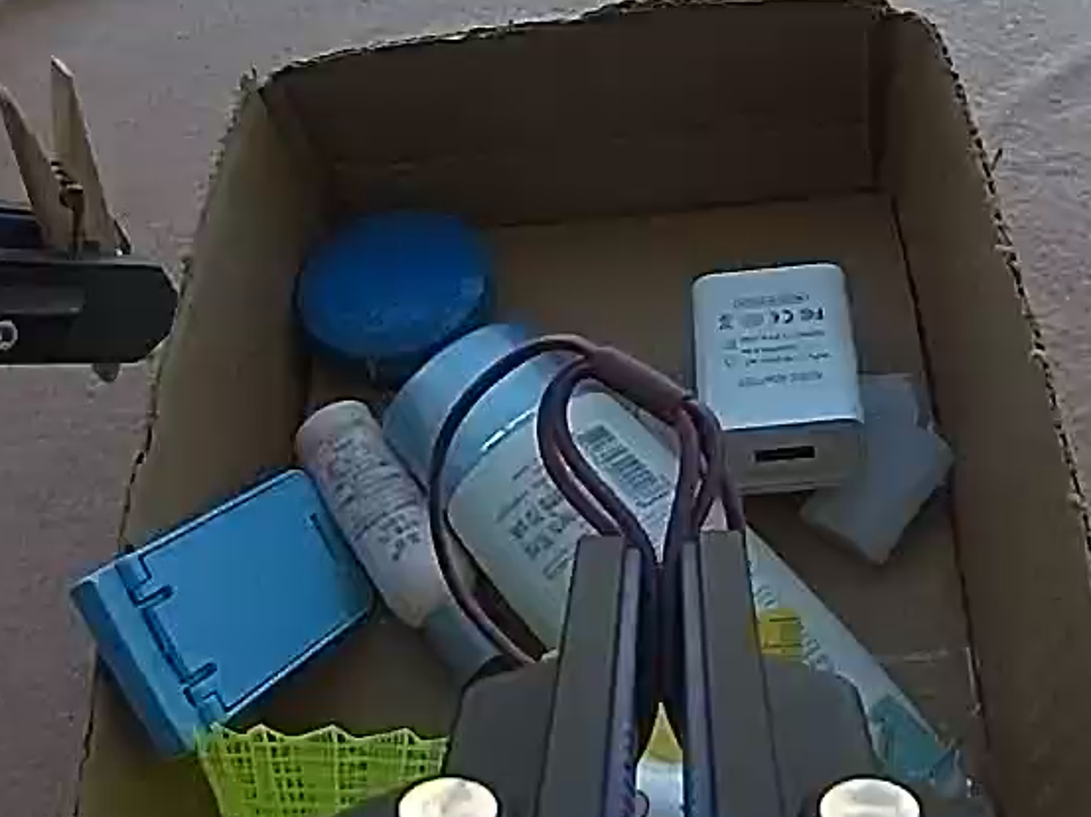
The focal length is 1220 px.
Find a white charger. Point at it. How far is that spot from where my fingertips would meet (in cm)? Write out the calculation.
Where the fingertips would meet: pixel (667, 593), depth ≈ 12.9 cm
White charger: pixel (776, 373), depth ≈ 25.5 cm
Ahead = object depth - fingertip depth = 25.5 - 12.9 = 12.6 cm
Right of the fingertips ≈ 2.4 cm
Down from the fingertips ≈ -1.2 cm
Distance = √(ahead² + right² + down²) = √(12.6² + 2.4² + (-1.2)²) = 12.9 cm
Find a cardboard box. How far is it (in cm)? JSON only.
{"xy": [1018, 389], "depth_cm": 22.4}
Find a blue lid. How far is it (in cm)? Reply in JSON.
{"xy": [391, 285], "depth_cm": 30.1}
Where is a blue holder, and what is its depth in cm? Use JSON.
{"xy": [229, 626], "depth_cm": 22.1}
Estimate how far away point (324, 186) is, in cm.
32.2
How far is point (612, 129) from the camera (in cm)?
31.2
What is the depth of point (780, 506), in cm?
26.9
